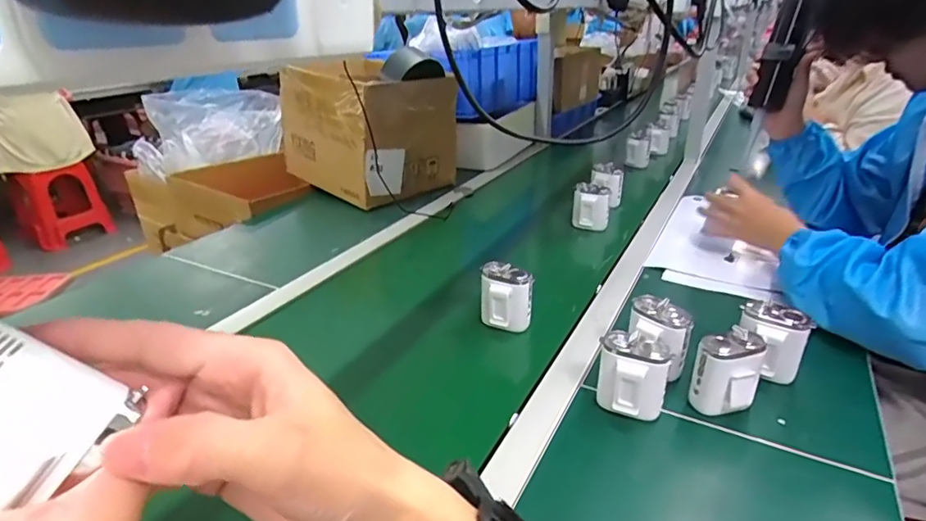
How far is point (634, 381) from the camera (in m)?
0.54
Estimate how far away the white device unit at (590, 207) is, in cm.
104.4
